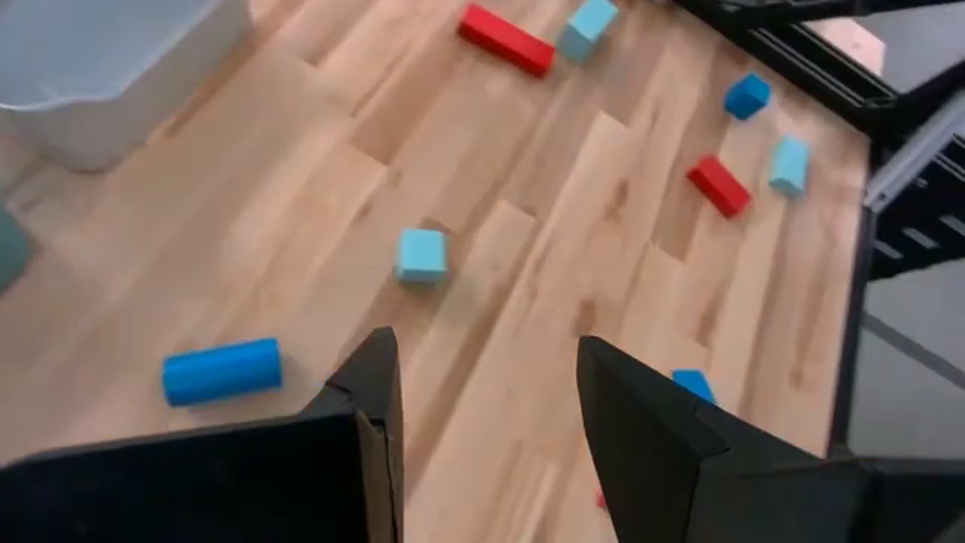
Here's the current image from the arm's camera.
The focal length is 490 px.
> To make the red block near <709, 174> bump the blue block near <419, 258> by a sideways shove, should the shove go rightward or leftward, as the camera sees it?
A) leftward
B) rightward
A
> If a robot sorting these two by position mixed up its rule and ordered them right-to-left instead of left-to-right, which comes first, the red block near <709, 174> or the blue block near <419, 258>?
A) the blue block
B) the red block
B
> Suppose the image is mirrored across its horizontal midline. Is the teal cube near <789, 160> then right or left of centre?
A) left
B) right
B
